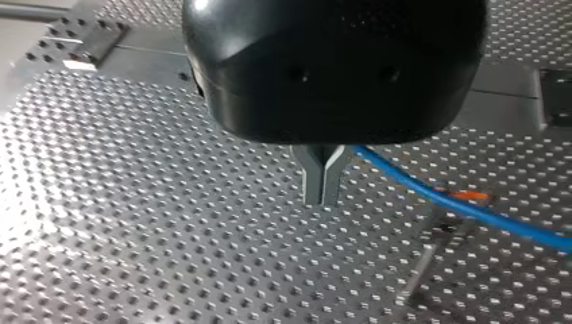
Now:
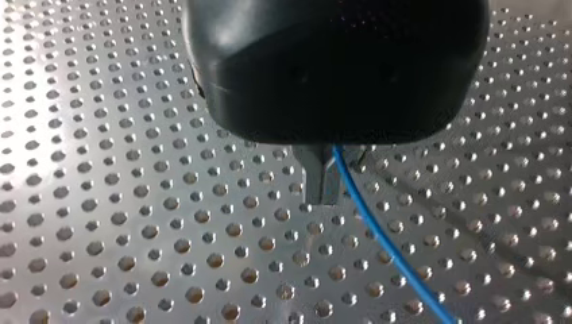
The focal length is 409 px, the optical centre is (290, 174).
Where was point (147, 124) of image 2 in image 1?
[262, 302]
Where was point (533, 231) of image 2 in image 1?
out of view
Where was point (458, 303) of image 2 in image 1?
out of view
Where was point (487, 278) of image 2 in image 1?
out of view
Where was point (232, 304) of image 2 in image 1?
out of view
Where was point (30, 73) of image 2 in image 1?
[159, 273]
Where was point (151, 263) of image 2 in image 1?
out of view
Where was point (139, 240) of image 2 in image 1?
out of view
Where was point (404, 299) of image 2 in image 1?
out of view
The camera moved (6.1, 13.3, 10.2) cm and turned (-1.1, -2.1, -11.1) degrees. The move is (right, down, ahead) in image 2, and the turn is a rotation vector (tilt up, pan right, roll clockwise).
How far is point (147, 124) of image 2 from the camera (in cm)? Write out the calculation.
Match in image 1: (262, 302)
Lens distortion: small
Without the rotation = (262, 302) rotated by (1.1, 2.1, 11.1) degrees = (254, 287)
Disparity in y = 287 − 124 = 163 px
Pixels from centre = 287 − 174 = 113 px
Depth = (focal length × move down − pixels from centre × move ahead) / disparity = (409 × 13.3 − 113 × 10.2) / 163 = (5439.7 − 1152.6) / 163 = 4287.1 / 163 = 26.3 cm
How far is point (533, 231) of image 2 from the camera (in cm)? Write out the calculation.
Match in image 1: out of view, so can't triangulate
Depth ≈ 23.1 cm
